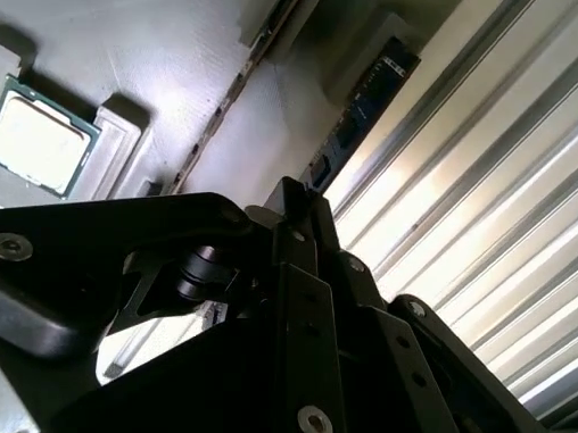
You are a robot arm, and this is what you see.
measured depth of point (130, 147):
7 in
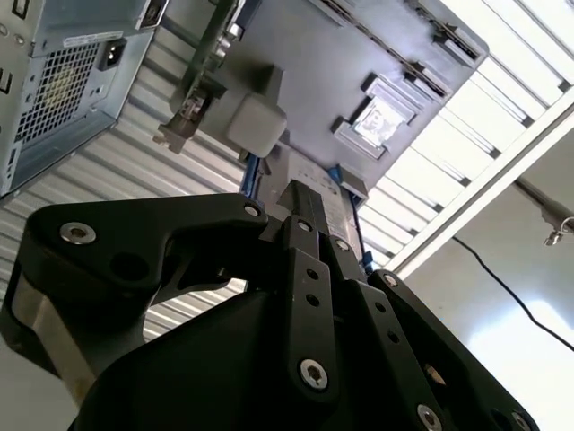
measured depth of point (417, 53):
12 in
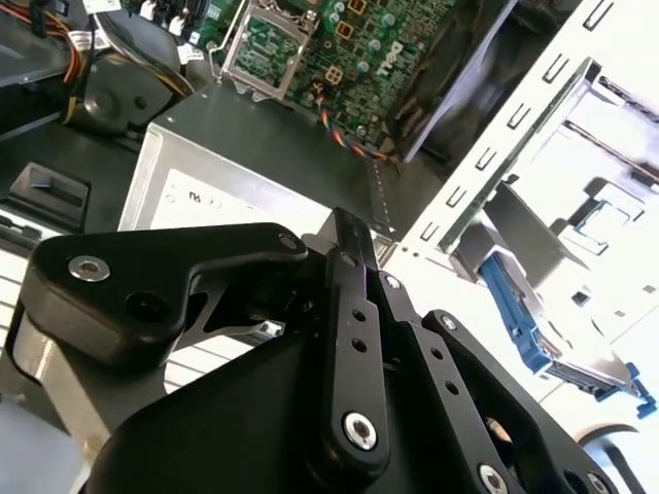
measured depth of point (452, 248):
12 in
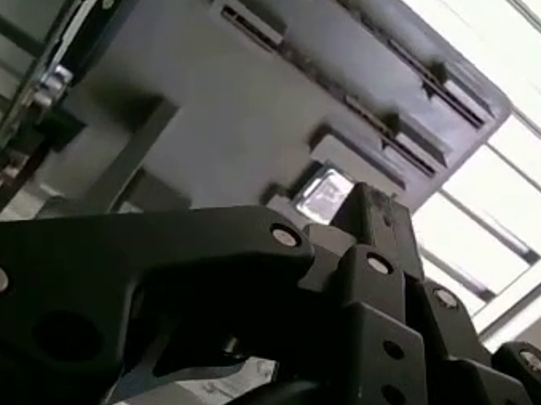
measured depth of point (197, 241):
4 in
